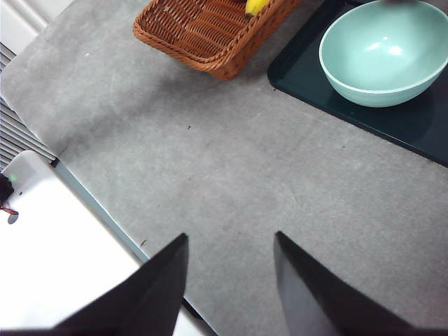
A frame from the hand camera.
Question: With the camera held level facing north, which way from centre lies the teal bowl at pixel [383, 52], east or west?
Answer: east

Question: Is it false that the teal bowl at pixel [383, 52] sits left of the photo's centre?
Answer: yes

